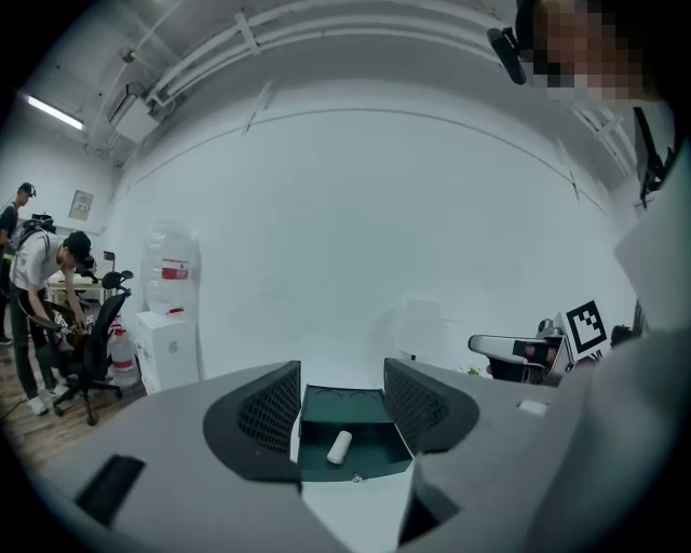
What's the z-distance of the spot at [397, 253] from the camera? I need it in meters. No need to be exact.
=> 0.64 m
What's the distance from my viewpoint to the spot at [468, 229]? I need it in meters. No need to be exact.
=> 0.60 m
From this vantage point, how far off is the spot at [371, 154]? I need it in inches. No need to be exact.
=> 27 in
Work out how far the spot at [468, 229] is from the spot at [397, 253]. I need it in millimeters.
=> 347 mm
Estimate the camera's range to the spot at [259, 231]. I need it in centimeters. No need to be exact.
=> 72 cm
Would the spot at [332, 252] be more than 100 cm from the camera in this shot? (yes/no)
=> No
